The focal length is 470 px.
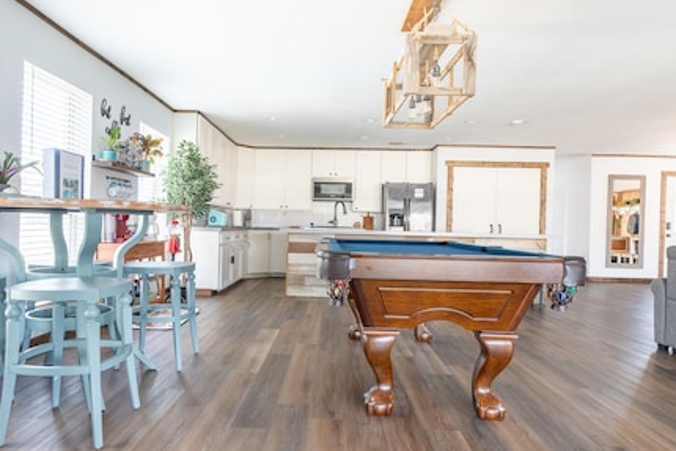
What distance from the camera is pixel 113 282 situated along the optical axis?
2.17 metres

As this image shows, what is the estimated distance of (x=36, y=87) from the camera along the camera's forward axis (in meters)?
3.30

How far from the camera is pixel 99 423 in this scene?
1859 mm

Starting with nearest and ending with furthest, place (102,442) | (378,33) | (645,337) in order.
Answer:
(102,442), (378,33), (645,337)

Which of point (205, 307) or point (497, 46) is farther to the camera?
point (205, 307)

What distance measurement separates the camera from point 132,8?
3.14 metres

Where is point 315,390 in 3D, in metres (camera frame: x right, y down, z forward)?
(-0.13, 0.94, 2.63)

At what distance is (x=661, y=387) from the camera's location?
9.57 feet

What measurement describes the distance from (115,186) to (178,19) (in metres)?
1.78

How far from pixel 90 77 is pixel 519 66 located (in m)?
3.78

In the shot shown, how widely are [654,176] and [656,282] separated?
20.3ft

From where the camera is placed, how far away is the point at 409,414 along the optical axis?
7.76ft

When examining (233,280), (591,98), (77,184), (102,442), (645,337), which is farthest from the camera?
(233,280)

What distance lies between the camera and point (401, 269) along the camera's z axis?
220cm

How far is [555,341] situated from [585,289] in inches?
167

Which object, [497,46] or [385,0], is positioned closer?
[385,0]

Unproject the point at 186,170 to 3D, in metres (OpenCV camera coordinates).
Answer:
(-1.69, -0.61, 5.07)

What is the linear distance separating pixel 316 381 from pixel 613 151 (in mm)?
8110

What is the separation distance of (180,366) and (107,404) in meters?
0.59

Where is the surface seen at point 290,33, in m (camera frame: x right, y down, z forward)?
(-0.37, -1.47, 3.56)

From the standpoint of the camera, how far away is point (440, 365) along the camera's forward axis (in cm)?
325

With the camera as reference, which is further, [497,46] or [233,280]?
[233,280]

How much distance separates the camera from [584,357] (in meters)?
3.54
